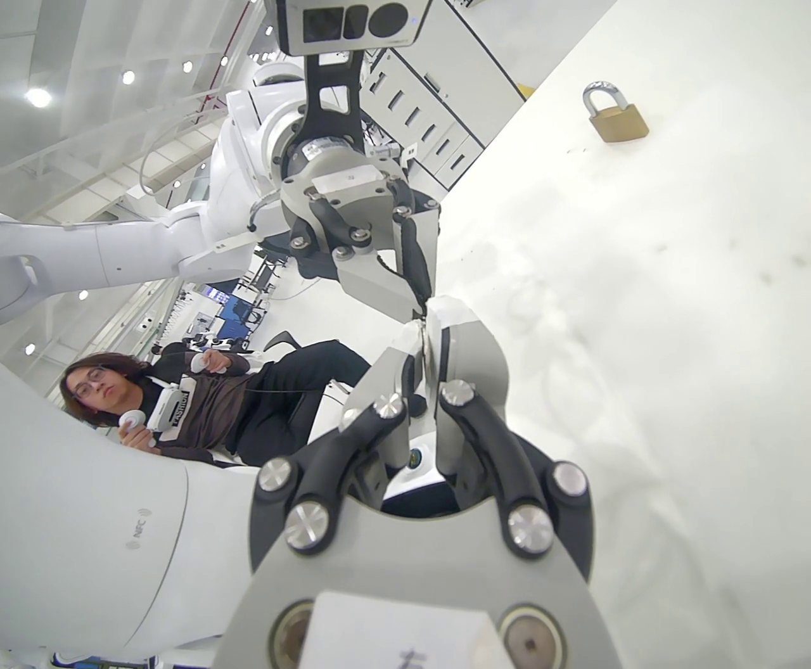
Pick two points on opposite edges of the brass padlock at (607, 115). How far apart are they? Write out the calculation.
True span ≈ 3.6 cm
Edge pixels: (593, 125), (627, 103)
Span in the image = sqrt((627 - 593)^2 + (125 - 103)^2) = 40 px
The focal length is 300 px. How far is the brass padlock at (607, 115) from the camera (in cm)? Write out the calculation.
Distance from the camera = focal length * true span / span in the image = 300 * 3.6 / 40 = 27.0 cm
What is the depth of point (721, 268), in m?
0.169
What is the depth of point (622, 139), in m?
0.271
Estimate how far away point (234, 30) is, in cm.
482.3
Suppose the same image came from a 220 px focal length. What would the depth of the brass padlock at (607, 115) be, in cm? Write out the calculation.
Distance from the camera = focal length * true span / span in the image = 220 * 3.6 / 40 = 19.8 cm
